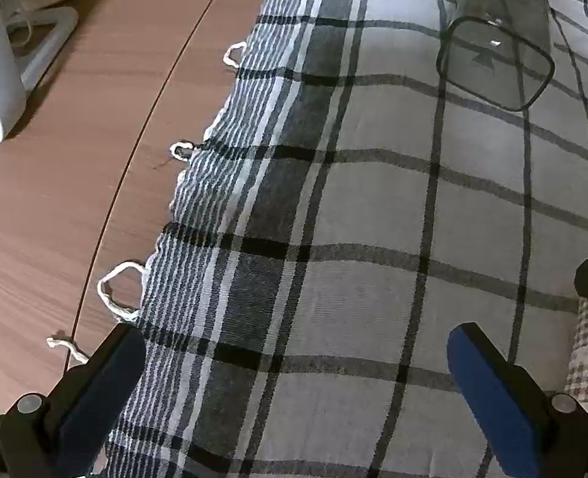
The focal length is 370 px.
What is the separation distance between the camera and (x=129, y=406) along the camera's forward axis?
16.3 centimetres

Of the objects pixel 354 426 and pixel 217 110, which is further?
pixel 217 110

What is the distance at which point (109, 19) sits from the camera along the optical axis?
0.241 metres

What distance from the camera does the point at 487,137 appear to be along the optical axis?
19.3 cm

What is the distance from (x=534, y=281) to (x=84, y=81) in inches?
12.71

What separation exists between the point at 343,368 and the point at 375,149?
114mm

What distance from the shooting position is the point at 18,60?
218 mm

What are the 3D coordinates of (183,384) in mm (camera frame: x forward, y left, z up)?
(165, 54, -72)

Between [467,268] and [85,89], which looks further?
[85,89]

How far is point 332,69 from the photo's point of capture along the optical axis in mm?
206

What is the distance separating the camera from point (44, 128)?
21.4cm

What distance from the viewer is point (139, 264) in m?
0.185

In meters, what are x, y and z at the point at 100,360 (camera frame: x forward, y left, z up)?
(0.082, 0.050, -0.032)

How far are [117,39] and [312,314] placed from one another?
24.6cm

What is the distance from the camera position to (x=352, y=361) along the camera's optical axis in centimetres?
16.5

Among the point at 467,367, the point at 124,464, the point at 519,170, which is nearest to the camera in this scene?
the point at 467,367

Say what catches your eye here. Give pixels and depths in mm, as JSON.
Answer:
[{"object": "wooden table", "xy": [60, 175], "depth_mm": 203}]

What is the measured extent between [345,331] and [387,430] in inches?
2.12
